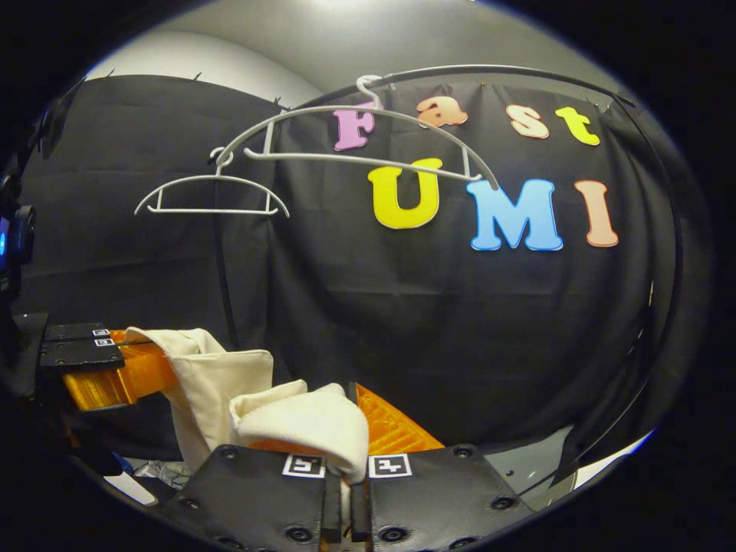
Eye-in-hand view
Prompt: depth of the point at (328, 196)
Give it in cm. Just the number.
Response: 102.4

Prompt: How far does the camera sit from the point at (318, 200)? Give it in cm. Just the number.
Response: 103.6

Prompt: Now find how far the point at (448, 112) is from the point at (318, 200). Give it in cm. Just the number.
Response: 77.3

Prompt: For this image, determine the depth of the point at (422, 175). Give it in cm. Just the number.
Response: 88.9

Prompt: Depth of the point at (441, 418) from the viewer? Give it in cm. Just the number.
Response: 86.7

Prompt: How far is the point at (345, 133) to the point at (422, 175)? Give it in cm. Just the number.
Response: 48.4

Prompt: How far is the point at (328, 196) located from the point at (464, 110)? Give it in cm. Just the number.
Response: 79.5

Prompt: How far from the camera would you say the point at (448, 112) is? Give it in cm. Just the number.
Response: 83.0

